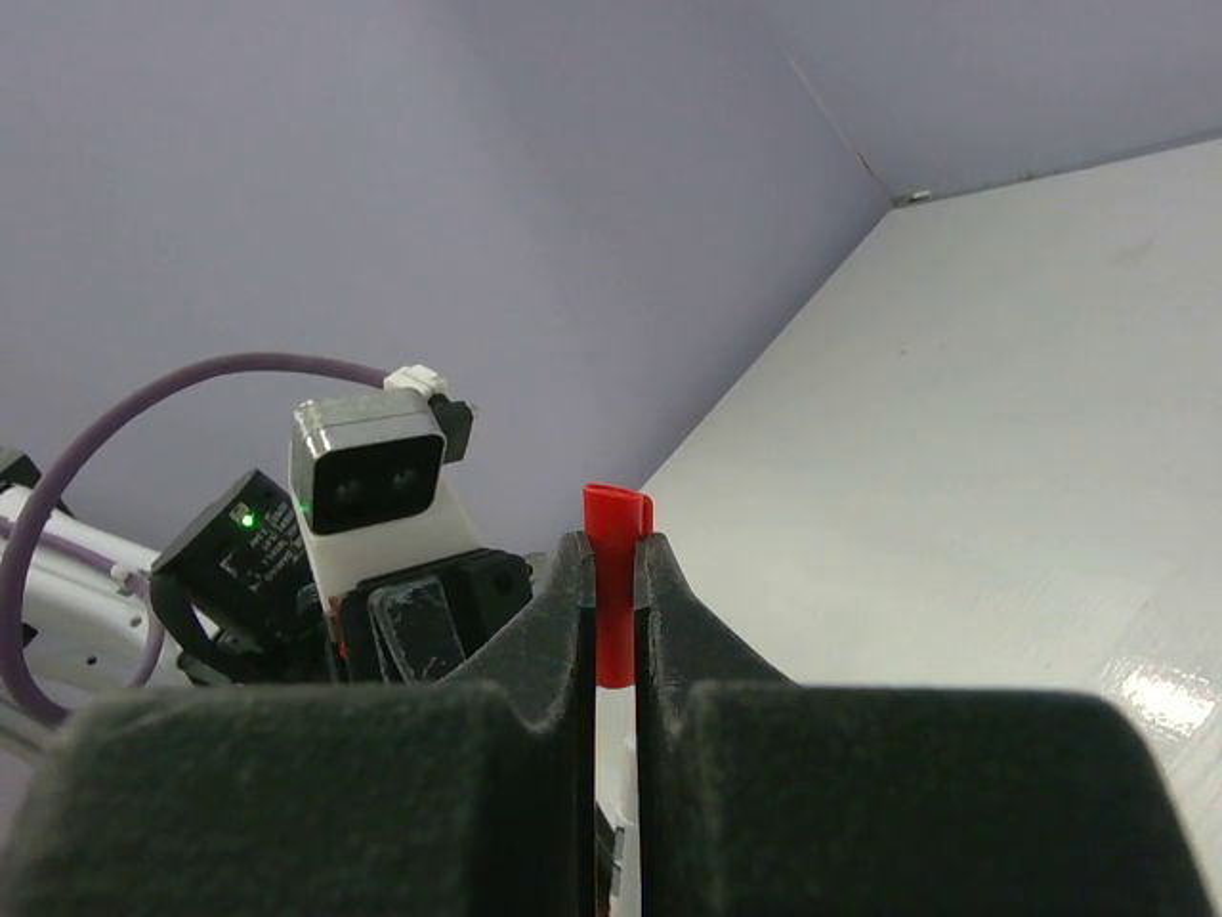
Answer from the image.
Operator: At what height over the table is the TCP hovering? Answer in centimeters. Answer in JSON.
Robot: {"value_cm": 25.2}
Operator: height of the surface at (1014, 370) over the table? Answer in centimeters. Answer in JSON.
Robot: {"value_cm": 0.0}
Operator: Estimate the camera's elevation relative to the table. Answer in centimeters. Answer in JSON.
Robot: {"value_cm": 31.3}
